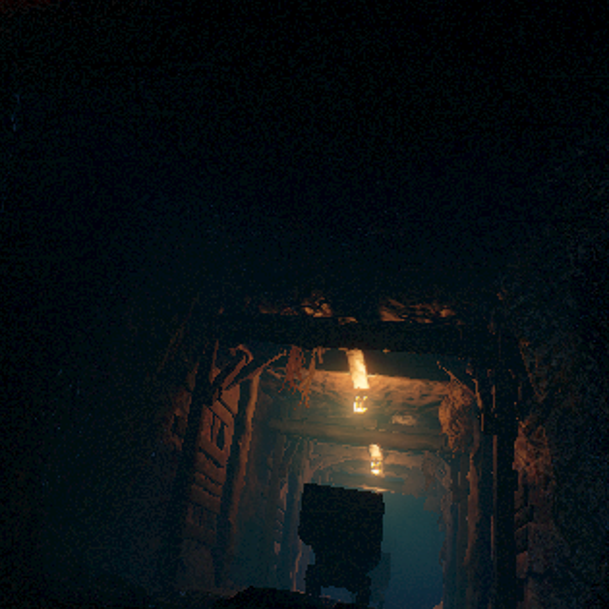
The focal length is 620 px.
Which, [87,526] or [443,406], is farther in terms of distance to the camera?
[443,406]

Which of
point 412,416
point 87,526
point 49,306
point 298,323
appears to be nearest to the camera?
point 49,306

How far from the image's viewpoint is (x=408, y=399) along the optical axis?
13574mm

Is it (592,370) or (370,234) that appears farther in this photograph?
(370,234)

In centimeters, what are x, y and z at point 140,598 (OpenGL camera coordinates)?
(-177, -315, -642)

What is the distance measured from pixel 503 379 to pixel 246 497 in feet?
25.6

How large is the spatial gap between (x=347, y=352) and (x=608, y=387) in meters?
5.04

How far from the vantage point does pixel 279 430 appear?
14922 mm

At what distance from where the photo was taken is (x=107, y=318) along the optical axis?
712 centimetres

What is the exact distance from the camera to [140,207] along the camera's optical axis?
705 centimetres

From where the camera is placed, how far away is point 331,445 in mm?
18959

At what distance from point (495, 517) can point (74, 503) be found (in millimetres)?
5191

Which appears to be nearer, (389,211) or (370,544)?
(389,211)

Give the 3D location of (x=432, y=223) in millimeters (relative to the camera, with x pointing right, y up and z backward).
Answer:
(1406, 924, -7347)

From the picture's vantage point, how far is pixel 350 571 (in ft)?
26.5

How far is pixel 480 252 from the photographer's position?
7.90m

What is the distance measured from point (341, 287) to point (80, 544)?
4.99 m

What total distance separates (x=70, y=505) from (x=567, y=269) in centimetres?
626

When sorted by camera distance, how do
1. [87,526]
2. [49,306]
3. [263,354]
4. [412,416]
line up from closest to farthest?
[49,306], [87,526], [263,354], [412,416]

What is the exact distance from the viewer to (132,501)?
29.4ft

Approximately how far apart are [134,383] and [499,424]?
476 centimetres

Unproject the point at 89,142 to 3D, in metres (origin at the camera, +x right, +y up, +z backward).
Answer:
(-2.36, 1.79, -6.53)

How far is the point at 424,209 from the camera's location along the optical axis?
7065 millimetres
